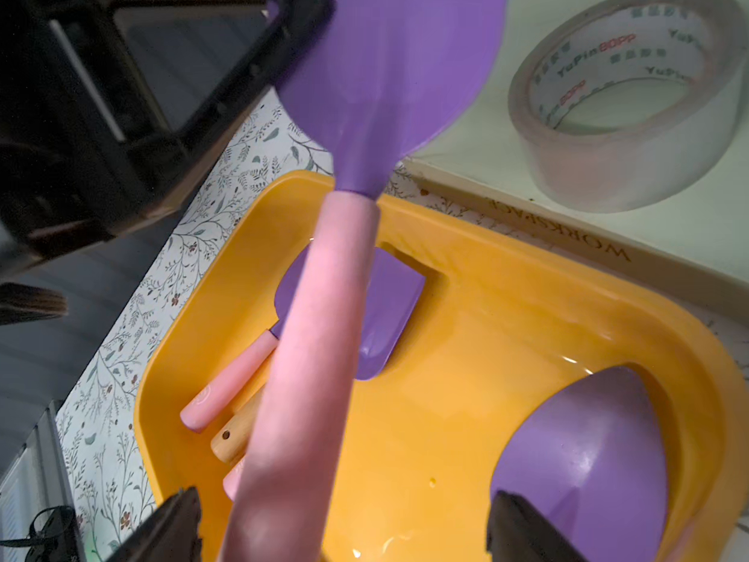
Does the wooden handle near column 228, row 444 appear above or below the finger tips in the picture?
Above
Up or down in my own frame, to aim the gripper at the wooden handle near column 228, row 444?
down
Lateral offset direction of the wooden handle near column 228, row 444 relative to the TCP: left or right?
left
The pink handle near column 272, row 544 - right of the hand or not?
Nope
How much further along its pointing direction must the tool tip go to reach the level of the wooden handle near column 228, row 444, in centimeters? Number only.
17.1
